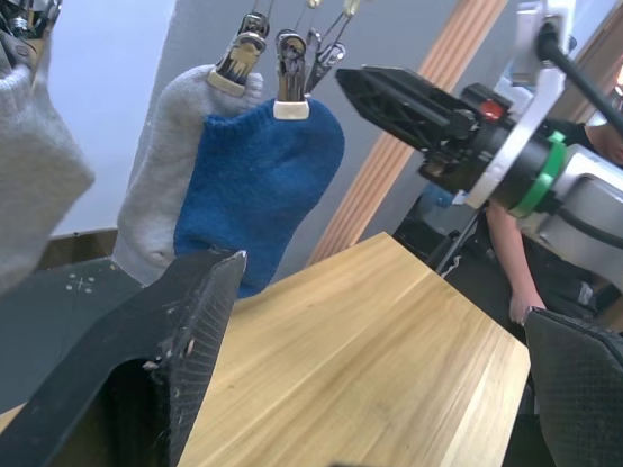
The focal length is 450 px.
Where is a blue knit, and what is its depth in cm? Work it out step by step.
Position in the image: (265, 169)
Edge pixels: (197, 149), (306, 216)
Apparent span = √((306 − 197)² + (216 − 149)²) = 128 px
Actual span ≈ 7.9 cm
Distance = focal length × actual span / apparent span = 450 × 7.9 / 128 = 27.8 cm
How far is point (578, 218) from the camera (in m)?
0.244
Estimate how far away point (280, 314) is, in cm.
44.4
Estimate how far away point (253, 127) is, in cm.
25.5
